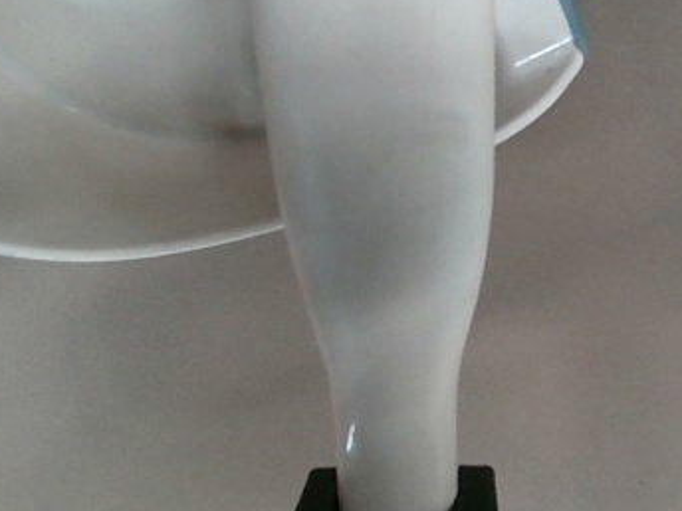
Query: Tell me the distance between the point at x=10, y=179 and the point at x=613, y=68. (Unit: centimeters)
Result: Around 14.8 centimeters
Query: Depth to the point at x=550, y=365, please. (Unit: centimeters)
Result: Around 23.5 centimeters
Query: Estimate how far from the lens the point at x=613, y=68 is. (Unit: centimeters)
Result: Around 18.9 centimeters
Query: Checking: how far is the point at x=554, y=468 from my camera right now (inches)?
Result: Around 10.0 inches
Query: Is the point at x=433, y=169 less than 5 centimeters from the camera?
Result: No
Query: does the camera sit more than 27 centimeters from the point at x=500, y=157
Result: No
